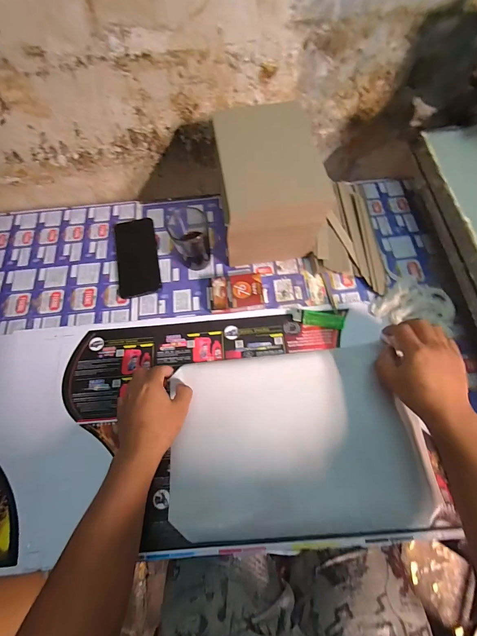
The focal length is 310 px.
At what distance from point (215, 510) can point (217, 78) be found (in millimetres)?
675

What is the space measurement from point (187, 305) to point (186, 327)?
1.74 inches

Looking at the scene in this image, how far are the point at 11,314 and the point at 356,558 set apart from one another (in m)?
0.66

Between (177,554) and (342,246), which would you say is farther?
(342,246)

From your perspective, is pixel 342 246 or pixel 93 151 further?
pixel 93 151

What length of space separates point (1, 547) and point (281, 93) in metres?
0.82

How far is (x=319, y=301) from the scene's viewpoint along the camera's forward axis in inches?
20.57

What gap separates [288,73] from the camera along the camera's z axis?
0.54m

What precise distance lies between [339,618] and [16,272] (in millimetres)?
728

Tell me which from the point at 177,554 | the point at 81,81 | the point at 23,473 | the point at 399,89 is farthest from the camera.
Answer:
the point at 399,89

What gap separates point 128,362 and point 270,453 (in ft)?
0.85

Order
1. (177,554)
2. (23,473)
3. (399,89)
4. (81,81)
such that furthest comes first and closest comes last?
(399,89)
(81,81)
(23,473)
(177,554)

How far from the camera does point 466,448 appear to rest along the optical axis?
0.33 m

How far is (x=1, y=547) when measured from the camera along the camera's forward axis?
401 millimetres

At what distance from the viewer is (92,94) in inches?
20.90

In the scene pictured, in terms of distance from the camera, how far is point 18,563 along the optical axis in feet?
1.28

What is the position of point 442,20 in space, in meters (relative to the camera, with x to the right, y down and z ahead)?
(0.328, -0.480, 0.499)

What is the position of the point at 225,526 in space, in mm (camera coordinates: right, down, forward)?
(-17, 273, 405)

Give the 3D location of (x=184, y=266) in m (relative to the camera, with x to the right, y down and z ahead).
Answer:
(-0.098, -0.094, 0.565)

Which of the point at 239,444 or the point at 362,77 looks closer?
the point at 239,444

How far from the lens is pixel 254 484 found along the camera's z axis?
0.43 metres

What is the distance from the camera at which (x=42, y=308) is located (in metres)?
0.54

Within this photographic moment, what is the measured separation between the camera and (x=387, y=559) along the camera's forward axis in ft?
1.38
